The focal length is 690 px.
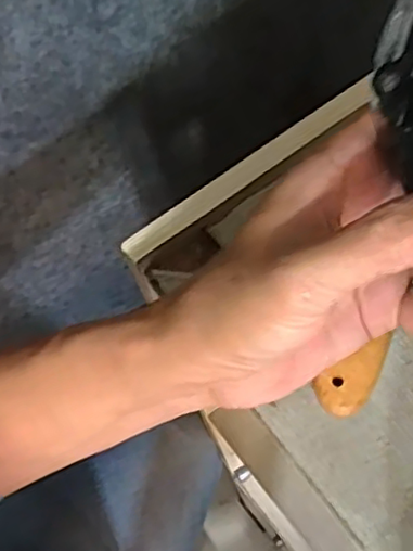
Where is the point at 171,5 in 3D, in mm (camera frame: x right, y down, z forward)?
(-26, -211, 587)

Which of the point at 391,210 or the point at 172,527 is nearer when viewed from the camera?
the point at 391,210

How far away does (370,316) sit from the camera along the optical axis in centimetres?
27.8

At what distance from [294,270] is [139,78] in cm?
43.3

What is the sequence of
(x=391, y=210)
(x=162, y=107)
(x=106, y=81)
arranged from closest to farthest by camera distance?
1. (x=391, y=210)
2. (x=106, y=81)
3. (x=162, y=107)

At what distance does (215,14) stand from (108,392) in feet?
1.42

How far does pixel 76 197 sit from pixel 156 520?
1.008ft

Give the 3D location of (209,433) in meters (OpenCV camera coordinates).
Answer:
(0.003, 0.162, 0.700)

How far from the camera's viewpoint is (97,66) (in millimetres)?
577

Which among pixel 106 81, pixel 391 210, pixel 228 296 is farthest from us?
pixel 106 81

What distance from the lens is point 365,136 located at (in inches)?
10.27

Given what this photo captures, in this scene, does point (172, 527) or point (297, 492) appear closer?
point (297, 492)

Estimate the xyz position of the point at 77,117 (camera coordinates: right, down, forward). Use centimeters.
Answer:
(-10.4, -12.6, 60.1)

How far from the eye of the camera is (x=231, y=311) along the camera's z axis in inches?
9.44

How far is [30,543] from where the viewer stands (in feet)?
1.91

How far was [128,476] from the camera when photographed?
627 mm

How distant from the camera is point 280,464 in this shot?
22.09 inches

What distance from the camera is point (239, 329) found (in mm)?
240

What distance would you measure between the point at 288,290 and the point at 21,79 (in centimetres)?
38.1

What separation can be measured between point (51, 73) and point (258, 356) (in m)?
0.38

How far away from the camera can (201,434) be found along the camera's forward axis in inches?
27.29

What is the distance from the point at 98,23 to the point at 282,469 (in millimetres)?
371

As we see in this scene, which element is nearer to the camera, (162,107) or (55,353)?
(55,353)
